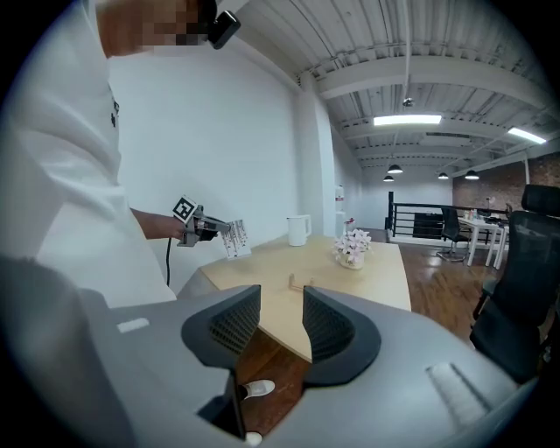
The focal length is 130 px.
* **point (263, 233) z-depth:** 1.133 m
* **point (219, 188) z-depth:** 0.805 m
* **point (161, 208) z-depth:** 0.548 m
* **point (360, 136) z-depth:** 2.732 m
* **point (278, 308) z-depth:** 0.411 m
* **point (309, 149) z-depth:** 1.472 m
